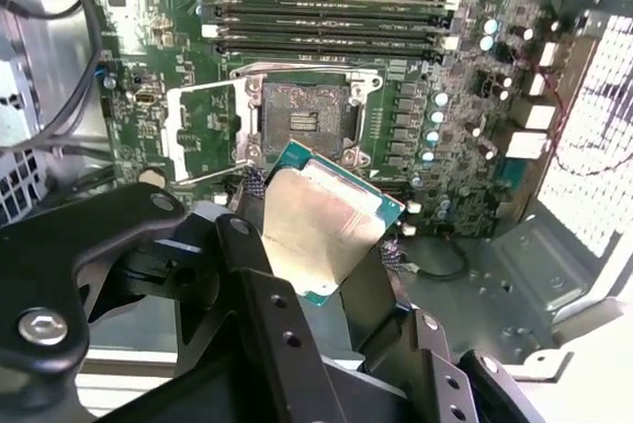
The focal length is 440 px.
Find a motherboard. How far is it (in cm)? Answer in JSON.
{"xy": [399, 90], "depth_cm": 29.2}
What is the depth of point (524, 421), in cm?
9.5
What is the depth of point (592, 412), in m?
0.256
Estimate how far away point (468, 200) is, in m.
0.341
